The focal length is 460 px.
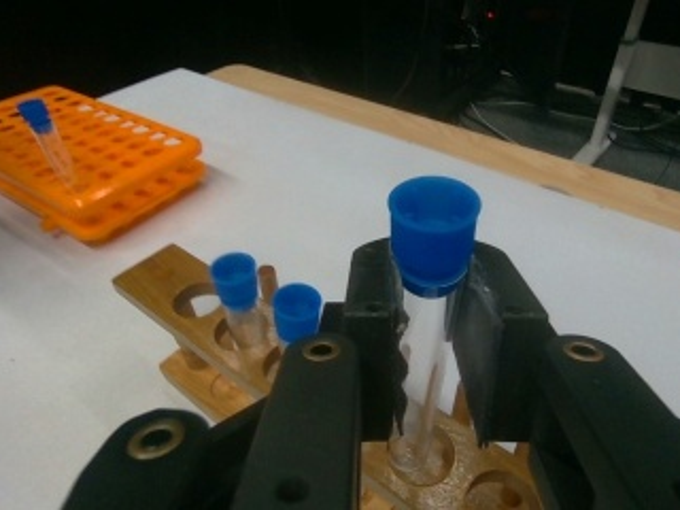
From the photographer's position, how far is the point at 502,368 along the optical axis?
74mm

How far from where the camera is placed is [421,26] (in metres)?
1.446

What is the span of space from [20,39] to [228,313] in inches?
50.67

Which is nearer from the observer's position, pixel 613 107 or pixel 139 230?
pixel 139 230

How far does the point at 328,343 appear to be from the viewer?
0.238ft

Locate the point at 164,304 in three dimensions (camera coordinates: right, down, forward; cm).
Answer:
(-7.8, 2.2, 21.4)

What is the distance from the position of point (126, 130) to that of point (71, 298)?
0.170m

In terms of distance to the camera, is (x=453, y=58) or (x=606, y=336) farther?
(x=453, y=58)

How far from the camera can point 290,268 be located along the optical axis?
35.2 centimetres

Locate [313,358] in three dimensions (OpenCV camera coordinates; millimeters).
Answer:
(-4, 15, 70)

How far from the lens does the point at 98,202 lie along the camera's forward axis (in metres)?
0.361

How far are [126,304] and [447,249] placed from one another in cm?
31.4

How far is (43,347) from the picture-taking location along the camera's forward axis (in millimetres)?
313

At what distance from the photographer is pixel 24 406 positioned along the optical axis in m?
0.280

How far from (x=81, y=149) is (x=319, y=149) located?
21.3 centimetres

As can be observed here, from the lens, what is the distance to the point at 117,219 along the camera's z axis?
38.2 cm

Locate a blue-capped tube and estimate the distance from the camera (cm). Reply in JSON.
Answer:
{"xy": [430, 287], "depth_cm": 7.9}

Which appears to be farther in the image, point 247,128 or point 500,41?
point 500,41
